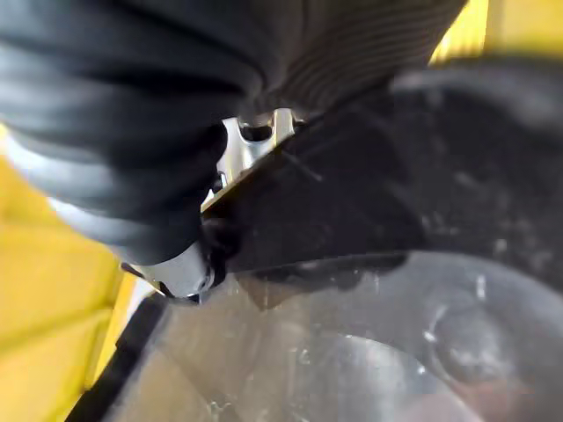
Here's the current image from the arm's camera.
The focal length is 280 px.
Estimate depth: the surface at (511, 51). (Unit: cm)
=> 12
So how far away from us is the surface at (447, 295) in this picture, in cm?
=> 16
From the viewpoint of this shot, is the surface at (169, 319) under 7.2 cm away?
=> No.
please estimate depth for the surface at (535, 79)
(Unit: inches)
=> 5
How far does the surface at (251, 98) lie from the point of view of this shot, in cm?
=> 6
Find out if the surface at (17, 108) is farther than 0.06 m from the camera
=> No.
